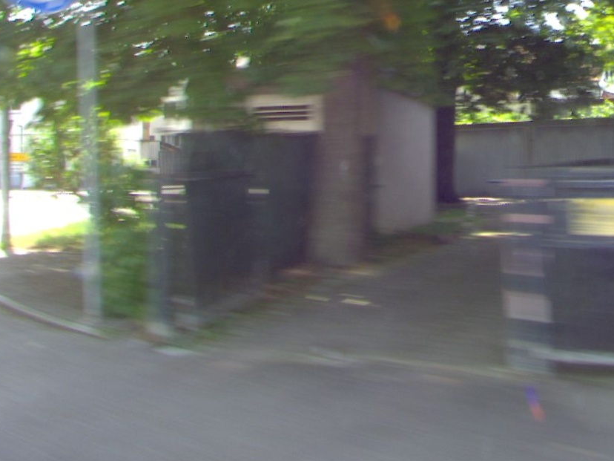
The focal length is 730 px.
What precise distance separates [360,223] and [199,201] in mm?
2269

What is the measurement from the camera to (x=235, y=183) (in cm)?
670

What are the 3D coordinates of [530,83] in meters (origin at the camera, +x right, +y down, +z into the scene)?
(4.88, -3.08, 15.25)

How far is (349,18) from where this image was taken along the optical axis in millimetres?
7372

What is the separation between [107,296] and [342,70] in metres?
2.81

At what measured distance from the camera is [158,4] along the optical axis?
6.26m

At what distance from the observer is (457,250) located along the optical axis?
933 centimetres

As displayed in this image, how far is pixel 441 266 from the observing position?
813cm

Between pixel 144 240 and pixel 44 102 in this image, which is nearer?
pixel 144 240

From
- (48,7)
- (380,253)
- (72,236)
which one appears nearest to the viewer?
(48,7)

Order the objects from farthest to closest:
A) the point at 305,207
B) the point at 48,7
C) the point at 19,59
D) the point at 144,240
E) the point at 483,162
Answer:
the point at 483,162, the point at 19,59, the point at 305,207, the point at 144,240, the point at 48,7

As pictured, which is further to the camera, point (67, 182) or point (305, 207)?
point (67, 182)

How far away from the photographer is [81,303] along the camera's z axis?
7.39m

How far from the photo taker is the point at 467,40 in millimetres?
14185

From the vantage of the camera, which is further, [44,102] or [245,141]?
[44,102]

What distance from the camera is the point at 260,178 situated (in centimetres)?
730

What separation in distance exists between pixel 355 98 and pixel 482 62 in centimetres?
1135

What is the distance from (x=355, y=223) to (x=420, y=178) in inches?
212

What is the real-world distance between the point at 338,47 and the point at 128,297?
2.75m

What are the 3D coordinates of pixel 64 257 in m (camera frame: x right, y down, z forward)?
(-3.05, 0.30, 10.31)

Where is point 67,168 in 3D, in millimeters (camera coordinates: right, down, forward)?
(-3620, -957, 12225)

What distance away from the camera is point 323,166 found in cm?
795

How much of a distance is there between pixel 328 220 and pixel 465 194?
644 inches
